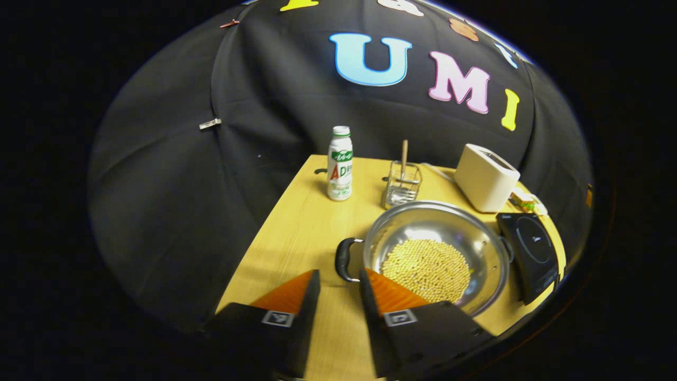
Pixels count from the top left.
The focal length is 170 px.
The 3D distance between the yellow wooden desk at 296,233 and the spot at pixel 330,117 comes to 53.8 centimeters.
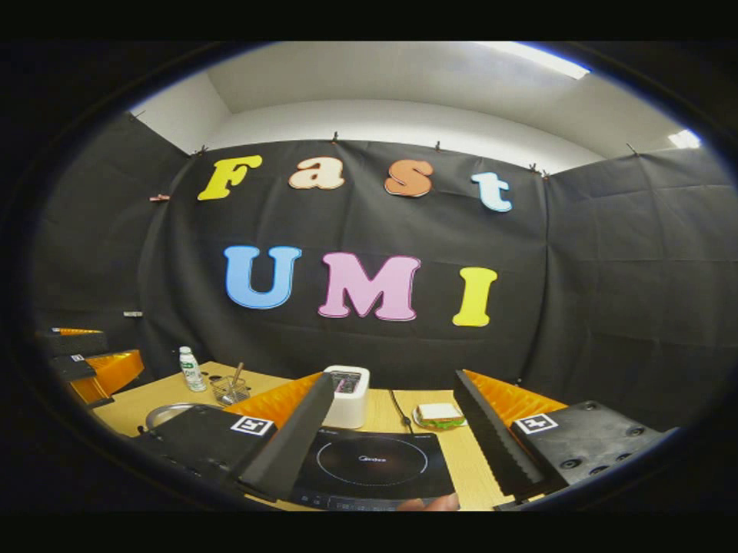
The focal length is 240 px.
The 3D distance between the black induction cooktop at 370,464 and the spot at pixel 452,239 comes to 85.4 centimeters.
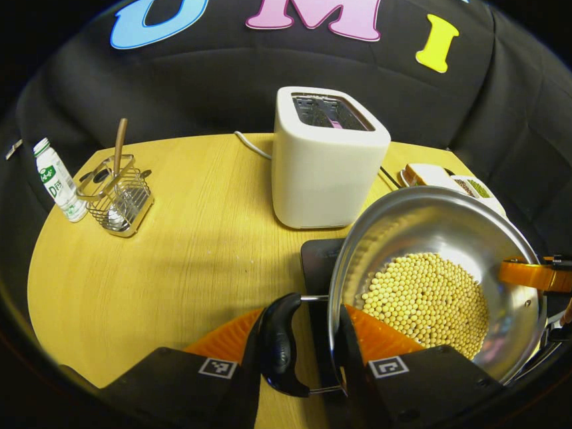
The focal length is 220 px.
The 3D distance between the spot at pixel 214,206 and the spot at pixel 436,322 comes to 35.1 centimeters.
